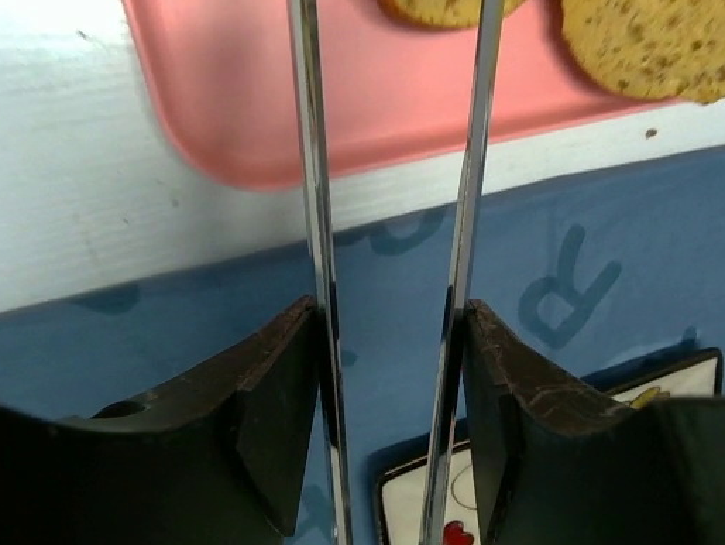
> Is the bread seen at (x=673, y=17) to the right of the fingers? Return a boolean.
True
> If the camera-carrying gripper advances 60 millimetres, do the fingertips travel past the point even with the bread? Return a boolean.
False
